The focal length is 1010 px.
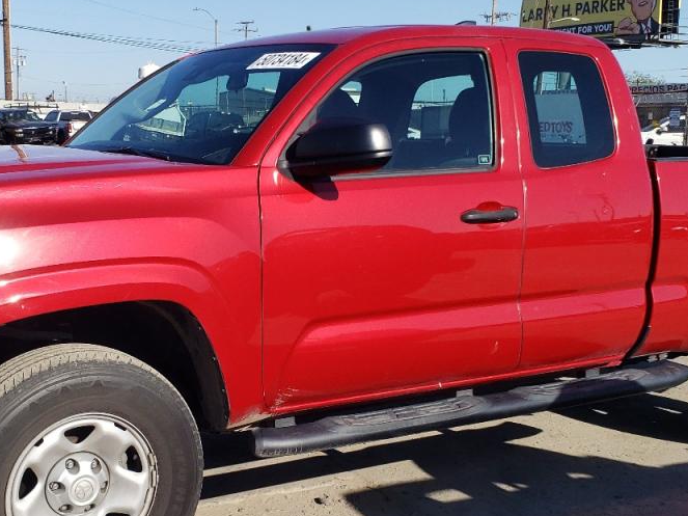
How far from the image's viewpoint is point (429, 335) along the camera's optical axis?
3901 mm

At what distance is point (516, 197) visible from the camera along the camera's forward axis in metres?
4.09

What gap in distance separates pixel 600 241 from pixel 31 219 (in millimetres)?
2393

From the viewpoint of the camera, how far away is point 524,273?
4.13 m

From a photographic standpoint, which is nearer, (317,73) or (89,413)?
(89,413)

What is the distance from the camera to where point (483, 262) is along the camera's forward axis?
399 cm

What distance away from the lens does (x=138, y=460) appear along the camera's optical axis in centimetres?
332

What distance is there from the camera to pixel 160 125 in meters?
4.20

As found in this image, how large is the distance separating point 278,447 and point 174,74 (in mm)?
1884

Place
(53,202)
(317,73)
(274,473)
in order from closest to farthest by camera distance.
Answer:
(53,202) → (317,73) → (274,473)

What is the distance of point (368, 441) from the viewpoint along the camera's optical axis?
12.5 ft

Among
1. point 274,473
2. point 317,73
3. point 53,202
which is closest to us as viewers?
point 53,202

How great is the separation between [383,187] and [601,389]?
1.50 metres

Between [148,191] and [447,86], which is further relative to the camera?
[447,86]

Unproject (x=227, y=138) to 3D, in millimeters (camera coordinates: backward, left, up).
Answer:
(-3727, 429, 440)

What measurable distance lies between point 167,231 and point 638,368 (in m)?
2.55

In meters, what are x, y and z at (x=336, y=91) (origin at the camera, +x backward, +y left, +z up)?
(-3.83, 0.03, 0.63)

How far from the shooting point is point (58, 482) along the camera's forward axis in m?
3.17

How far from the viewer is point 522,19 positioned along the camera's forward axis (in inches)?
2649

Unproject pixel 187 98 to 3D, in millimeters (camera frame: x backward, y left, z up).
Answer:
(-4235, 658, 671)

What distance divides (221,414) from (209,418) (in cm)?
9

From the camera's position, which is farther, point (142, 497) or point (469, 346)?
point (469, 346)

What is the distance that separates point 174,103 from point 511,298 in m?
1.62
